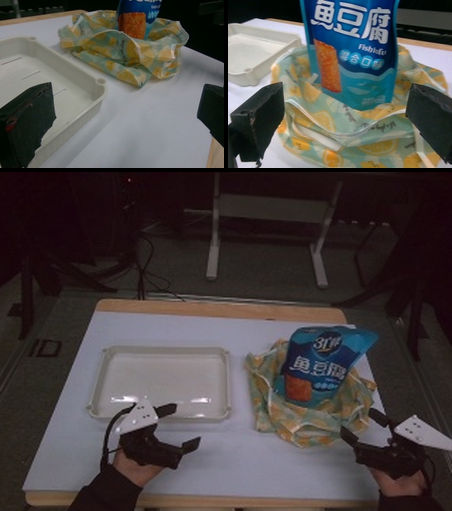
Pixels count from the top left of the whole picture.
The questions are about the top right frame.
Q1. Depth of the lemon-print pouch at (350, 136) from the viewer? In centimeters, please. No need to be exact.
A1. 15 centimeters

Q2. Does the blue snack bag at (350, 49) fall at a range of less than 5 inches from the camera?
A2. No

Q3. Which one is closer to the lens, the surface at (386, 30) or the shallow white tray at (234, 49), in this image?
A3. The surface at (386, 30)

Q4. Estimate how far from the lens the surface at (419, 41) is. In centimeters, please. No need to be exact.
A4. 50 centimeters

